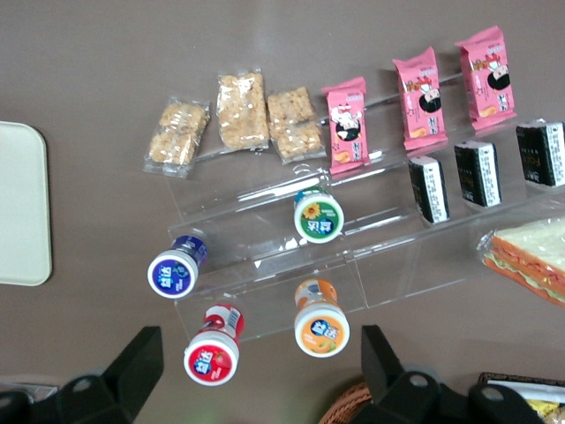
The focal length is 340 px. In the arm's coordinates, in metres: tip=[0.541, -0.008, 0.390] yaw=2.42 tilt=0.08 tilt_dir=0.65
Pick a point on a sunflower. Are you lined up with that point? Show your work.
Sunflower: at (311, 212)
Where the gripper would land: (285, 194)
Offset right in the picture ≈ 0.033 m
Offset up in the picture ≈ 0.005 m, after correcting for the viewing angle (in raw pixels, the point is below the landing spot)
Picture right, in the arm's axes = (cos(yaw), sin(yaw)) = (cos(2.42), sin(2.42)) = (-0.751, 0.661)
Picture up, in the arm's axes = (-sin(yaw), cos(yaw)) = (-0.661, -0.751)
Move = offset right × picture right + offset up × picture up = 0.033 × (-0.751, 0.661) + 0.005 × (-0.661, -0.751) = (-0.028, 0.018) m
Target = tip + move = (0.541, -0.008) + (-0.028, 0.018) = (0.513, 0.010) m
Length of the move = √((-0.028)² + 0.018²) = 0.033 m
Lined up (within 0.02 m)? 0.033 ≥ 0.02, so no
